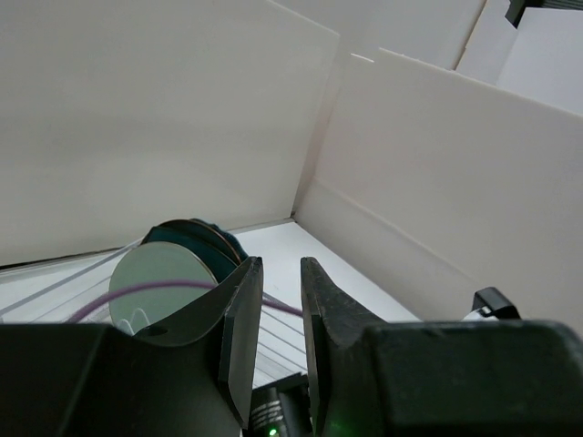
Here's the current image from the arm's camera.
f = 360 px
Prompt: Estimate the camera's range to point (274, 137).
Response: Roughly 944 mm.

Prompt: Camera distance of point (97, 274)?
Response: Point (97, 274) sits about 677 mm away.

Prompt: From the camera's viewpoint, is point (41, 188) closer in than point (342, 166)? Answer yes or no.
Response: Yes.

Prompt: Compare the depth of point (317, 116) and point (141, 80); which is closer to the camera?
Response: Closer: point (141, 80)

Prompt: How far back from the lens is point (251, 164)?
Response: 936 mm or so.

